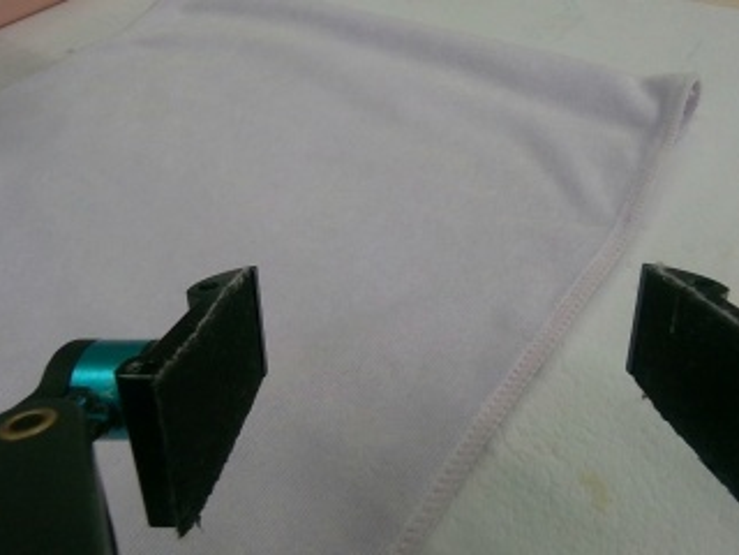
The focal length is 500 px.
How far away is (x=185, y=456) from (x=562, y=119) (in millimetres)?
229

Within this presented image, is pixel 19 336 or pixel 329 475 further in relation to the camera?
pixel 19 336

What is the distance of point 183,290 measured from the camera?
0.200m

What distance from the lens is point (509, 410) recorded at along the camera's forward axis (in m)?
0.149

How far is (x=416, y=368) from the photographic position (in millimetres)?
163

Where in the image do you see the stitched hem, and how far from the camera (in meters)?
(553, 336), 0.164 meters

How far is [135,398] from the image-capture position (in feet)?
0.220

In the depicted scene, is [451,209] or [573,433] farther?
[451,209]

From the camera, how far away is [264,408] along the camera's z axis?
16.2 centimetres

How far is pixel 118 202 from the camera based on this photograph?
24.3 centimetres

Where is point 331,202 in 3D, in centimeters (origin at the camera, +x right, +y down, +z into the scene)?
(-1.6, -3.3, 22.2)

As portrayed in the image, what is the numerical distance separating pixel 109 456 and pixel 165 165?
0.497 feet

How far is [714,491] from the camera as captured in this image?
0.417ft

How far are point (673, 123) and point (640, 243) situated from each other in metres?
0.083

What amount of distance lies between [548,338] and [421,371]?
1.71 inches

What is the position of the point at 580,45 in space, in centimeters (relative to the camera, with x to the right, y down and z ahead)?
(12.2, -13.4, 28.3)

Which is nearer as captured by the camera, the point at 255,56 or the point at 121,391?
the point at 121,391

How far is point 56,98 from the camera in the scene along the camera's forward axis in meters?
0.323
